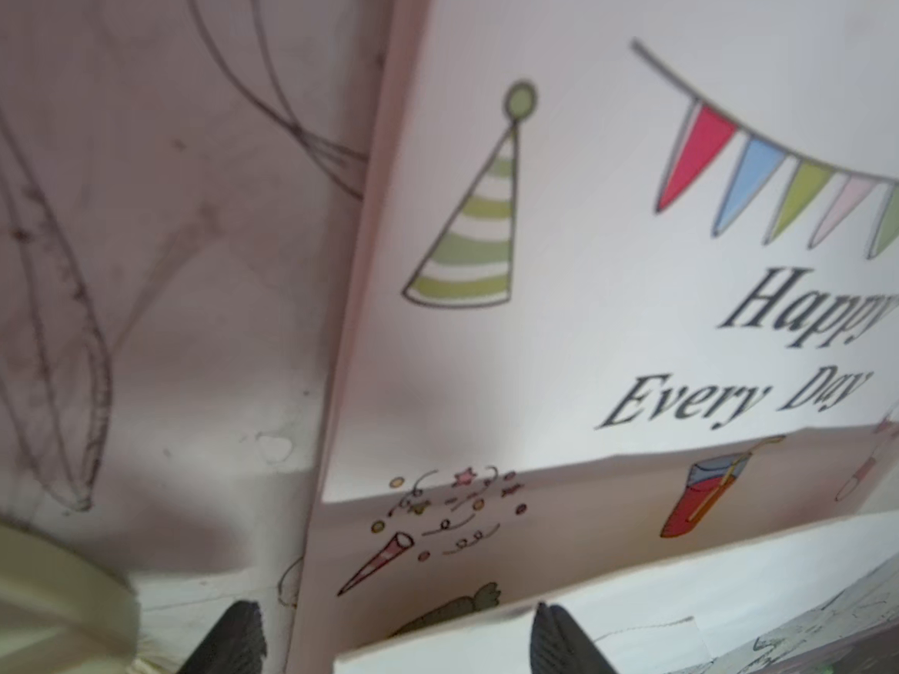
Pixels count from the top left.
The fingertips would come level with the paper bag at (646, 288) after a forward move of 0.7 inches.
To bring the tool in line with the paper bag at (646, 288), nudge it right.
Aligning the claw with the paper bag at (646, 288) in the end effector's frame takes 1.6 inches to the right and 2.2 inches up.
